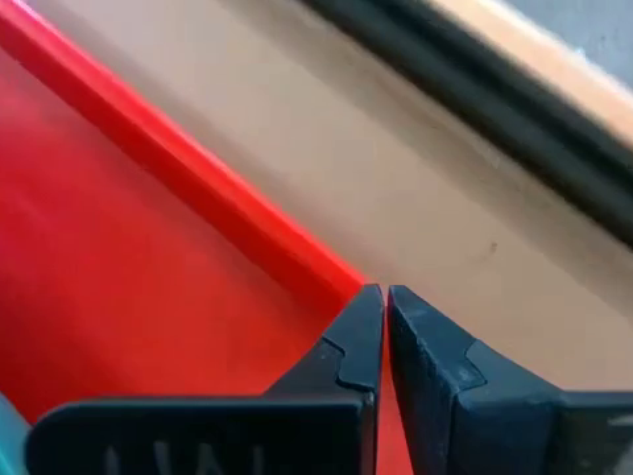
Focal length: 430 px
direct distance the surface at (x=351, y=126)–the surface at (x=472, y=180) - 4.7 centimetres.
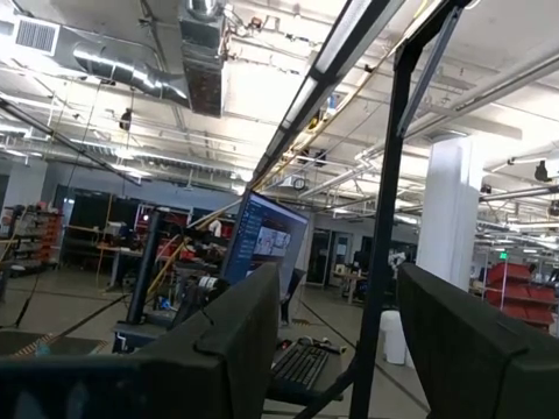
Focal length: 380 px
direct distance the surface at (x=90, y=135)–the surface at (x=410, y=198) - 511.1 centimetres.
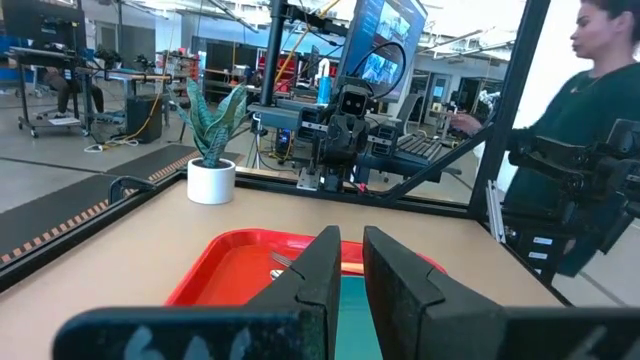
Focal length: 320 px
direct distance the surface at (x=468, y=267)–the surface at (x=213, y=179) - 56.2 centimetres.
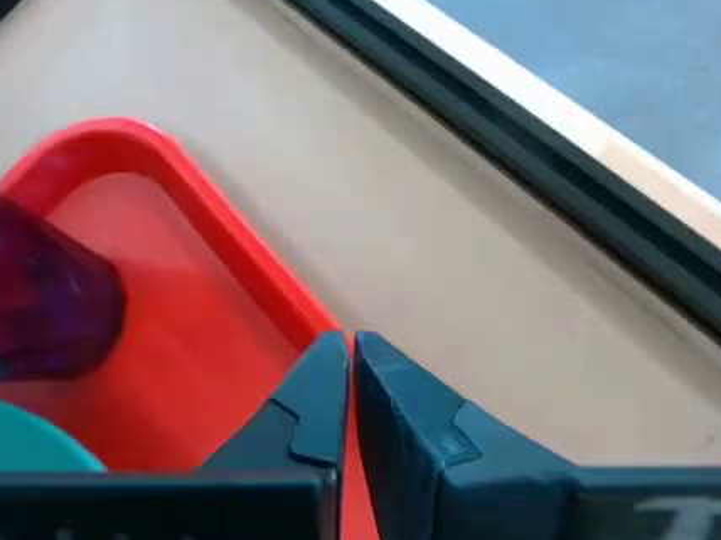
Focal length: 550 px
direct distance the surface at (x=615, y=157)–the surface at (x=320, y=280) - 12.9 centimetres.
